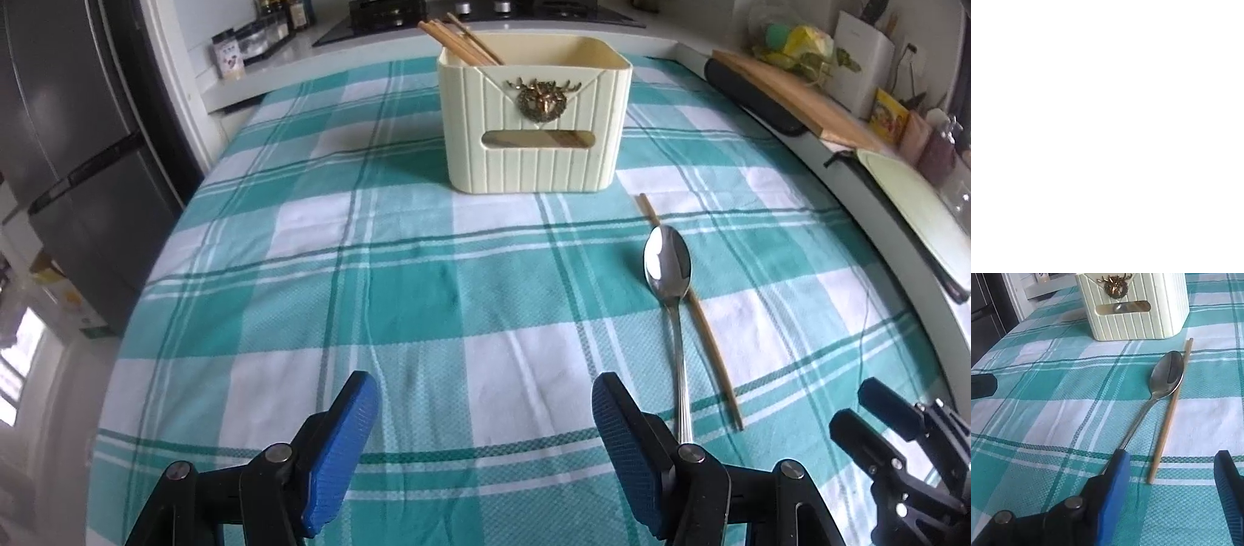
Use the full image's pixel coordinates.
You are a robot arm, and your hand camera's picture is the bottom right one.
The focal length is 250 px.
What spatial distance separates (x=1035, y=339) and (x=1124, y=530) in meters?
0.463

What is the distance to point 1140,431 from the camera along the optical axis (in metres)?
0.245

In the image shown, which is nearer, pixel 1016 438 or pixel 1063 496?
pixel 1063 496

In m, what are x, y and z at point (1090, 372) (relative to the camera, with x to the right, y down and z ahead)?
(-0.025, -0.053, 0.356)

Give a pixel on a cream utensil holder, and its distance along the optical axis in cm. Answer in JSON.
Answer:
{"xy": [1134, 299], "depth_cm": 33.8}

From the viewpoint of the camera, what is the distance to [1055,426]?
29.4cm

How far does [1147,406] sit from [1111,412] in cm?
4.2

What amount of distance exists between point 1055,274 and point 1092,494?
1.067 meters

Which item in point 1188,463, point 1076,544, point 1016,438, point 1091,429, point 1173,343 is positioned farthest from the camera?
point 1173,343

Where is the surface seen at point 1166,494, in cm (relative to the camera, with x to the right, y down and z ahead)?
(4.5, 6.9, 18.7)

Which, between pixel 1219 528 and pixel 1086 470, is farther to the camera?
pixel 1086 470

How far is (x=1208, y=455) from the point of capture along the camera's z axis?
0.653 feet

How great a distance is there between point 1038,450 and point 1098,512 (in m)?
0.207

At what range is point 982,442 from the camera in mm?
320

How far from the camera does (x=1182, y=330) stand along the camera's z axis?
1.218 feet

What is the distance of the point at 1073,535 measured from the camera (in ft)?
0.233

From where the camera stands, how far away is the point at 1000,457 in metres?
0.286

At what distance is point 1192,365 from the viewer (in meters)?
0.297
